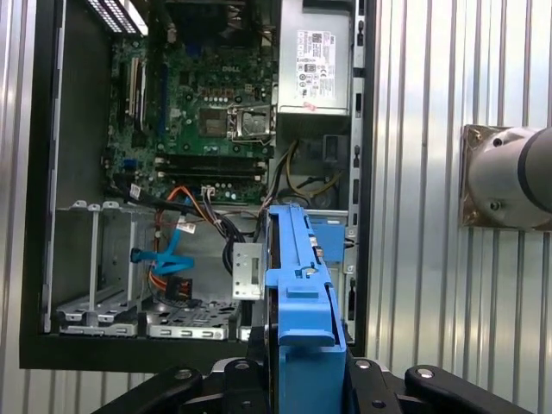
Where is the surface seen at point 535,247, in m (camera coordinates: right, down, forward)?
(0.411, 0.058, 0.533)

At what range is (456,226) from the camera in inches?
20.97

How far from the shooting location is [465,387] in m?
0.102

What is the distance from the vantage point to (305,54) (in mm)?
373

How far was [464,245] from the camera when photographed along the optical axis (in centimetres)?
53.2

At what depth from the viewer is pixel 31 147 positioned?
1.154 feet

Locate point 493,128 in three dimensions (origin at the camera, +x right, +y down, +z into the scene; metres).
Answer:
(0.339, -0.126, 0.522)

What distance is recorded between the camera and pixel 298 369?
10.9 centimetres

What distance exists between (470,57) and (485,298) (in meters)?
0.383

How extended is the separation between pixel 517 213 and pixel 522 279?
124mm

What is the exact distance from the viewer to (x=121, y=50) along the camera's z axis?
20.18 inches

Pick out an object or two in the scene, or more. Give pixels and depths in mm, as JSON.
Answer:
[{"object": "disk", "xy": [298, 277], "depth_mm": 136}]

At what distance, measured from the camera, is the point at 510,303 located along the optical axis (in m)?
0.531

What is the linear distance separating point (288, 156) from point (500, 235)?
35.8 centimetres

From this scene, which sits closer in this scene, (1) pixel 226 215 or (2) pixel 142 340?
(2) pixel 142 340

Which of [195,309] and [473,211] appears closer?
[195,309]

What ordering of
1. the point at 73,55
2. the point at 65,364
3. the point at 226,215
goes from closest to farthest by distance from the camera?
the point at 65,364 → the point at 73,55 → the point at 226,215

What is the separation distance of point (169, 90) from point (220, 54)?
9.3cm
